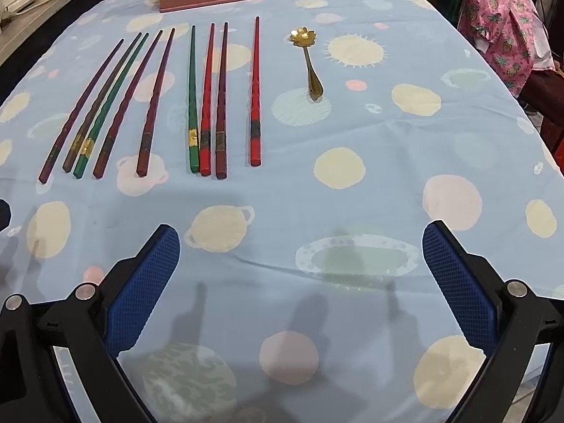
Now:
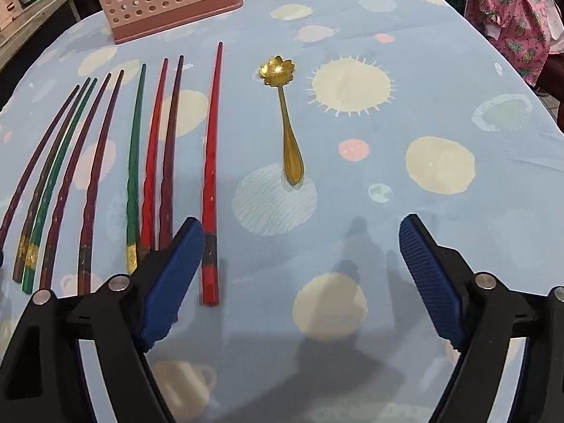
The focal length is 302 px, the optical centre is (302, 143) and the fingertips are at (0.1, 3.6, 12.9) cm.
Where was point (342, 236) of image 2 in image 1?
[348, 129]
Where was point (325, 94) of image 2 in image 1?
[337, 54]
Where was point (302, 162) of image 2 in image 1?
[321, 88]
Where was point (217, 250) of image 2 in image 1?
[260, 132]
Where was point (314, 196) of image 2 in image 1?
[329, 106]
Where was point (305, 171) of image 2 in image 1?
[323, 93]
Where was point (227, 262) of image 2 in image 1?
[266, 139]
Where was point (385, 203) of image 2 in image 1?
[376, 114]
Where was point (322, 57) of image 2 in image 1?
[334, 33]
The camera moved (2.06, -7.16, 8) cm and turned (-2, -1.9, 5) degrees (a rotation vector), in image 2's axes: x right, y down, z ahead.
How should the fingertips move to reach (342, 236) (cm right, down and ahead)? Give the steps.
In image 1: (348, 129)
Lens distortion: small
Corrected for the turn = (348, 129) rotated by (2, 1.9, -5) degrees = (357, 114)
Disparity in y = 114 - 236 = -122 px
Pixels from centre = 114 - 143 = -29 px
Depth = (focal length * move down - pixels from centre * move ahead) / disparity = (302 * (-7.16) - (-29) * 8) / (-122) = (-2162.32 - (-232)) / (-122) = -1930.32 / (-122) = 15.8 cm
Right of the camera: about 2.2 cm
Down from the camera: about 5.1 cm
From the fingertips = (right, down, depth) - fingertips = (2.2, 5.1, 15.8) - (0.1, 3.6, 12.9) = (2.1, 1.5, 2.9) cm
Is that point where the fingertips would close? no
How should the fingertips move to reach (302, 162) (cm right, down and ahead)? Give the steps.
In image 1: (321, 88)
Lens distortion: small
Corrected for the turn = (321, 88) rotated by (2, 1.9, -5) degrees = (326, 75)
Disparity in y = 75 - 162 = -87 px
Pixels from centre = 75 - 143 = -68 px
Depth = (focal length * move down - pixels from centre * move ahead) / disparity = (302 * (-7.16) - (-68) * 8) / (-87) = (-2162.32 - (-544)) / (-87) = -1618.32 / (-87) = 18.6 cm
Right of the camera = (x - centre x) * depth / focal length = (302 - 302) * 18.6 / 302 = 0.0 cm
Down from the camera = (y - centre y) * depth / focal length = (162 - 143) * 18.6 / 302 = 1.2 cm
From the fingertips = (right, down, depth) - fingertips = (0.0, 1.2, 18.6) - (0.1, 3.6, 12.9) = (-0.1, -2.4, 5.7) cm
Is that point where the fingertips would close? no
